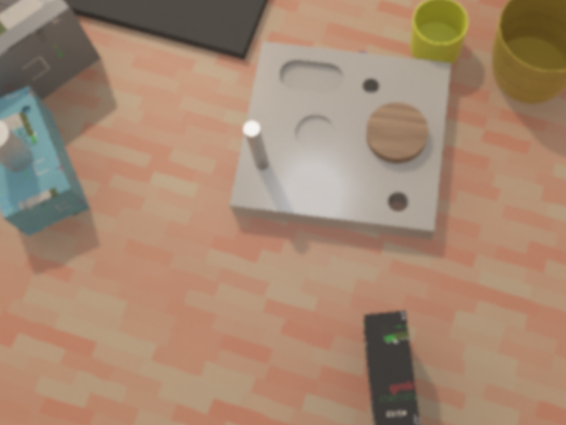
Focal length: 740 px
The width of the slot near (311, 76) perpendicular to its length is 0.029 m.
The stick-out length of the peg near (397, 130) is 0.011 m.
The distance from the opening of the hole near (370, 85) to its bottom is 0.021 m.
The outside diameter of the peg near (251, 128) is 0.012 m.
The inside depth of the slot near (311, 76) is 0.006 m.
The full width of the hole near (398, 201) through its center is 0.017 m.
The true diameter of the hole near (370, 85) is 0.014 m.
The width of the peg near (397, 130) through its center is 0.051 m.
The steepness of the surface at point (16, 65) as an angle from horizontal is 90°.
